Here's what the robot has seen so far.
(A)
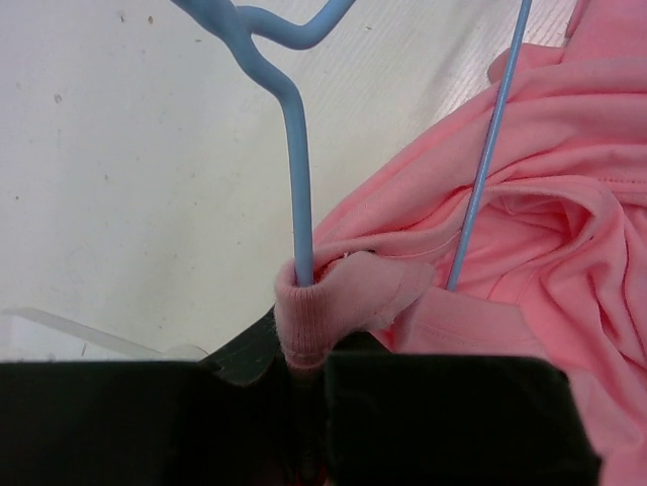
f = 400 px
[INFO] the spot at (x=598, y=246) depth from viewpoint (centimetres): 18.9
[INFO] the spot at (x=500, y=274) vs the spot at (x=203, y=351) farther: spot at (x=203, y=351)
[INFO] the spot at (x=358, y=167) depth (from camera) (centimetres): 26.7
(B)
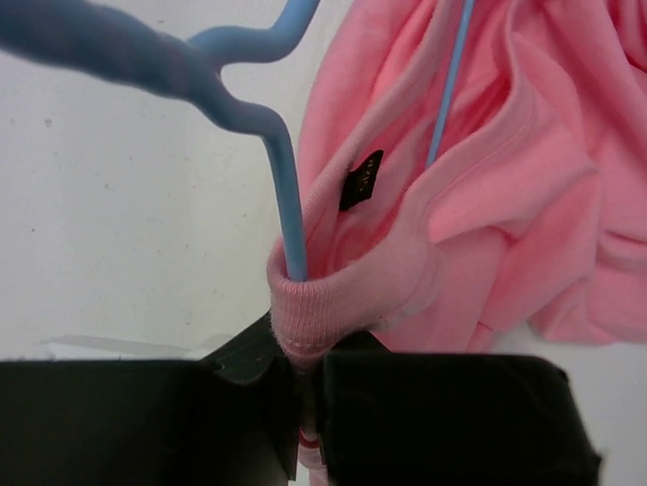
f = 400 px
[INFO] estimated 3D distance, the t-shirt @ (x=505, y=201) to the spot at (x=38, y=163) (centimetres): 37.7
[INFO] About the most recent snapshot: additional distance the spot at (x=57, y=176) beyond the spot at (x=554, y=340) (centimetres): 12.9
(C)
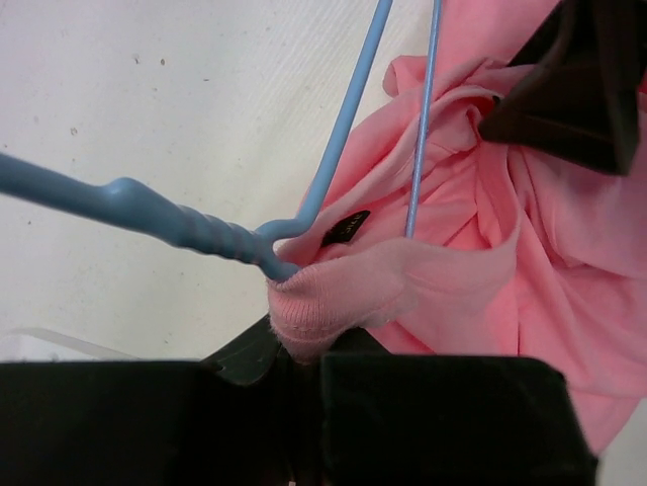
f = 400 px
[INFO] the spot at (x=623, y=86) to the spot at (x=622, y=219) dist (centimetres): 11.6
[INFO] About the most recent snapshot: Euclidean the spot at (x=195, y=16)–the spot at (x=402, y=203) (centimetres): 24.9
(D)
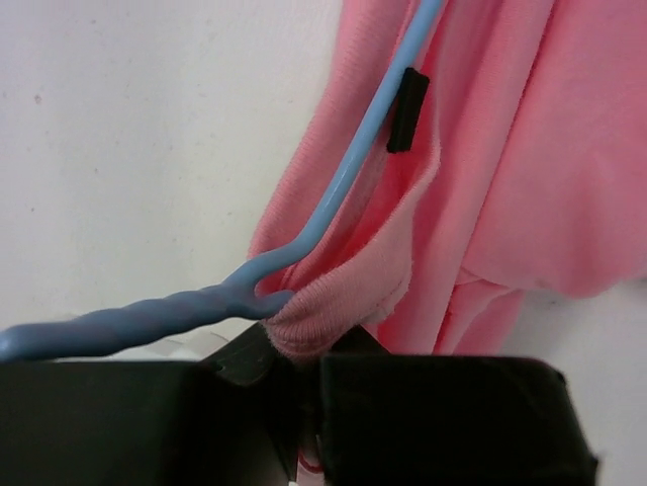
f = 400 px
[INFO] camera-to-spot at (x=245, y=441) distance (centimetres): 5.6
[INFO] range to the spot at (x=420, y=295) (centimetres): 18.7
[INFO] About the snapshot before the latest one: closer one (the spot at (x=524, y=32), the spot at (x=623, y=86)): spot at (x=623, y=86)
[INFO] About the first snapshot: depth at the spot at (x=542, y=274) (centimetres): 21.4
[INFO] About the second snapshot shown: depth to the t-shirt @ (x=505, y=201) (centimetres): 17.1
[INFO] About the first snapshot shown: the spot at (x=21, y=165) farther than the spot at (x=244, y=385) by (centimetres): 30.7
